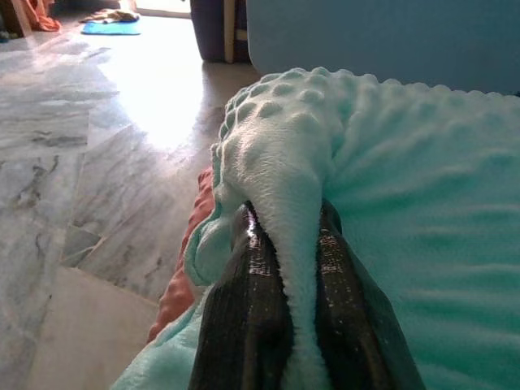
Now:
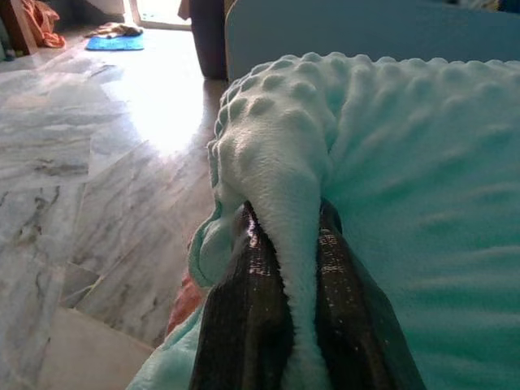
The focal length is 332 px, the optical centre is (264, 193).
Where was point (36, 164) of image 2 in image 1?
[33, 136]
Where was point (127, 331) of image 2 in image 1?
[131, 288]
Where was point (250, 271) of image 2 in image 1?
on the gripper
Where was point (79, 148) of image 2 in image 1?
[77, 121]
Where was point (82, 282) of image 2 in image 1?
[83, 243]
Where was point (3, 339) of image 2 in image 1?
[3, 295]
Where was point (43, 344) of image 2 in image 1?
[45, 300]
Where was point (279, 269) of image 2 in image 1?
on the gripper
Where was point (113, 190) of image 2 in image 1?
[113, 160]
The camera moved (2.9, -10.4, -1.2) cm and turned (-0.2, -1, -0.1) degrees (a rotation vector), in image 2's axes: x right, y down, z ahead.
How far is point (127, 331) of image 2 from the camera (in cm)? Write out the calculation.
In image 1: (131, 288)
Lens distortion: small
With the camera's turn undone = (131, 288) rotated by (0.2, 1, 0.1) degrees = (138, 286)
Disparity in y = 286 - 331 = -45 px
Pixels from centre = 286 - 193 = 93 px
Depth = (focal length · move down - pixels from centre · move ahead) / disparity = (332 · (-10.4) - 93 · (-1.2)) / (-45) = (-3452.8 - (-111.6)) / (-45) = -3341.2 / (-45) = 74.2 cm
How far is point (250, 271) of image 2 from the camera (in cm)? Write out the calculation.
In image 1: it moves with the camera, so can't triangulate
Depth by eye ≈ 6.3 cm
